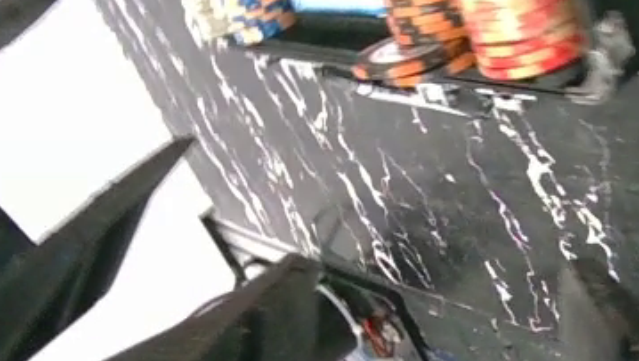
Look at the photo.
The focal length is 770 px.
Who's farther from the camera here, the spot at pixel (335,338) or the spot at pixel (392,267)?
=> spot at pixel (335,338)
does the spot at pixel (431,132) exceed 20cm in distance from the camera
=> yes
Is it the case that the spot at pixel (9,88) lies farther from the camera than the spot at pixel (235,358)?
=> yes
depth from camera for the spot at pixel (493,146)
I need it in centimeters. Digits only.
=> 34.2
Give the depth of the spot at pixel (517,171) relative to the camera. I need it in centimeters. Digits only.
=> 33.7
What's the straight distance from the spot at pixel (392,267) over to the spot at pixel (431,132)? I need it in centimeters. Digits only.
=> 17.2
